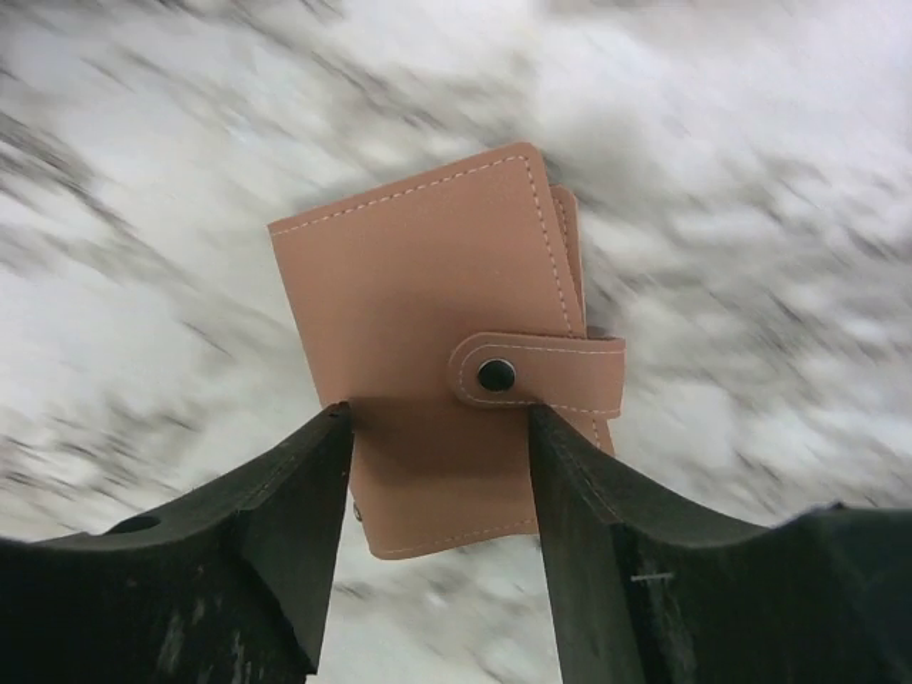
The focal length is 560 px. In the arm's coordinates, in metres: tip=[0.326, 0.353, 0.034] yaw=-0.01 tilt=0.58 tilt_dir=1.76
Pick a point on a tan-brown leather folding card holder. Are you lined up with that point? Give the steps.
Tan-brown leather folding card holder: at (435, 284)
Where the gripper would land: (438, 419)
Error right in the picture ~ 0.000 m
Error up in the picture ~ 0.036 m
Picture right, in the arm's axes = (cos(yaw), sin(yaw)) = (cos(-0.01), sin(-0.01)) = (1.000, -0.010)
Picture up, in the arm's axes = (-sin(yaw), cos(yaw)) = (0.010, 1.000)
Move = error right * picture right + error up * picture up = 0.000 * (1.000, -0.010) + 0.036 * (0.010, 1.000) = (0.000, 0.036) m
Target = tip + move = (0.326, 0.353) + (0.000, 0.036) = (0.326, 0.389) m
Distance to move = sqrt(0.000**2 + 0.036**2) = 0.036 m
Lined up (within 0.02 m)? 0.036 >= 0.02, so no
